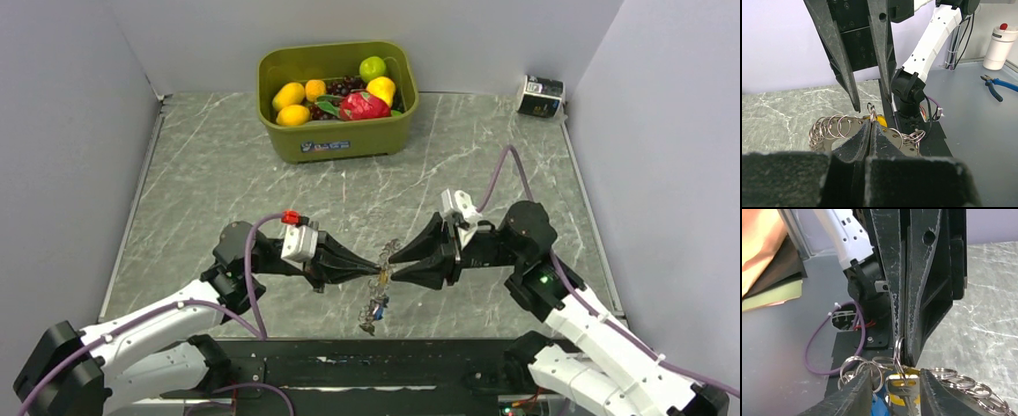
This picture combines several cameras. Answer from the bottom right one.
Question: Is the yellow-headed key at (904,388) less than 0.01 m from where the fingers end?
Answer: no

